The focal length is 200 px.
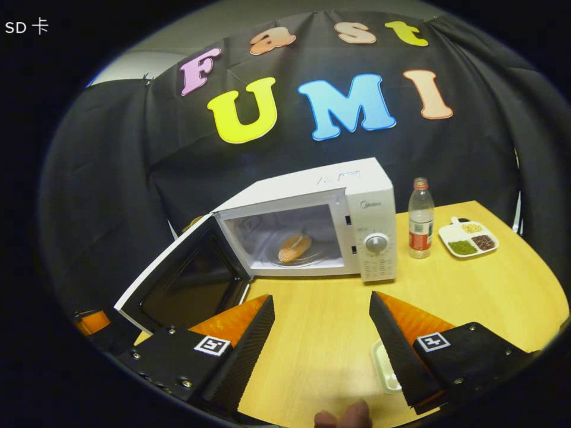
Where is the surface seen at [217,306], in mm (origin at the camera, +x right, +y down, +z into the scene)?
(-162, 230, 363)

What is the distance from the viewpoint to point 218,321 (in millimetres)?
100

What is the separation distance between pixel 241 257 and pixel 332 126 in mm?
601

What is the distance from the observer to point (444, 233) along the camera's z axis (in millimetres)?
389

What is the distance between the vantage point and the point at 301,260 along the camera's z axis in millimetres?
480

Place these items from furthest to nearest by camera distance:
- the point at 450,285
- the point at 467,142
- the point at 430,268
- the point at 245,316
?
the point at 467,142 → the point at 430,268 → the point at 450,285 → the point at 245,316

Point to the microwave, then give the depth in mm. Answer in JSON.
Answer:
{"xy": [372, 196], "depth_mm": 274}

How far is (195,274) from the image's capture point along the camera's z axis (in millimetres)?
346

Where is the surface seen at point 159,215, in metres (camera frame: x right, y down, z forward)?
(-0.703, 0.004, 0.874)

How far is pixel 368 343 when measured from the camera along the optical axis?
23.2 centimetres

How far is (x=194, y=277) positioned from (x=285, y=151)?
60.5cm

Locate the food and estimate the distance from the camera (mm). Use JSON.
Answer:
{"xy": [294, 247], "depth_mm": 520}

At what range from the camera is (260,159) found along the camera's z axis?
0.766m

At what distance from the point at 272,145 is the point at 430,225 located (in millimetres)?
648

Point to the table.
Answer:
(496, 286)

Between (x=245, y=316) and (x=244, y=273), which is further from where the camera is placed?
(x=244, y=273)

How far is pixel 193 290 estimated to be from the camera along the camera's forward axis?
320 mm

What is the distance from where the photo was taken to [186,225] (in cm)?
93.9

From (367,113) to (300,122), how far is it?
265 millimetres

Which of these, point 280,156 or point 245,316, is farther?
point 280,156
